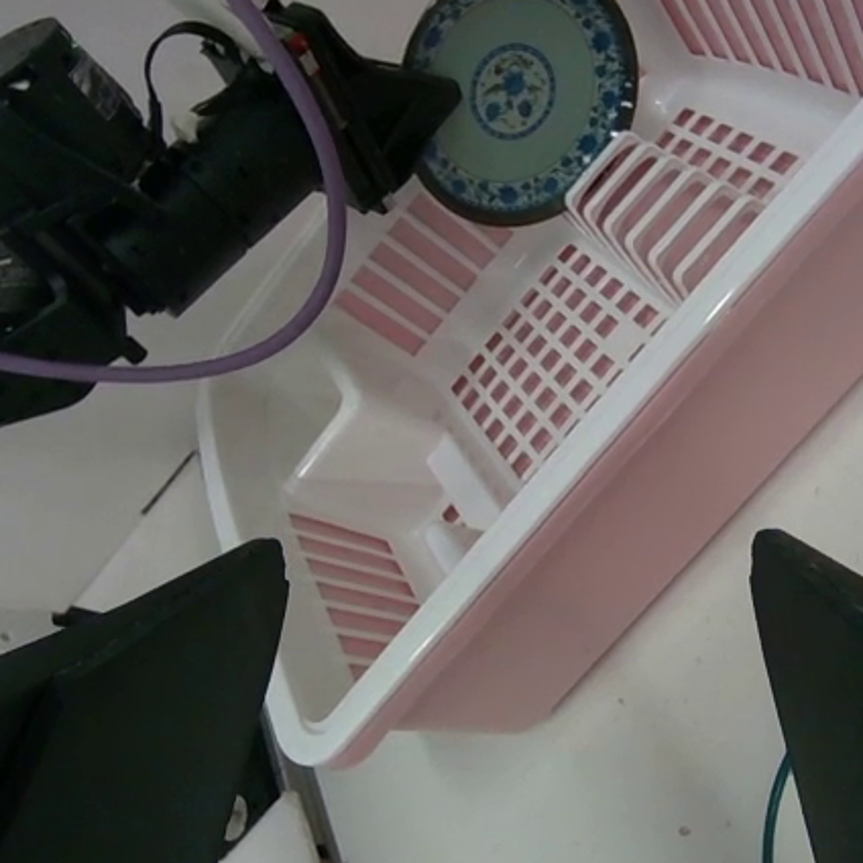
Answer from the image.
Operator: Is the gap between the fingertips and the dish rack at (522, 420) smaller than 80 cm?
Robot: Yep.
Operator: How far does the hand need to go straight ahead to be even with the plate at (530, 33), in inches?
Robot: Looks like 15.1 in.
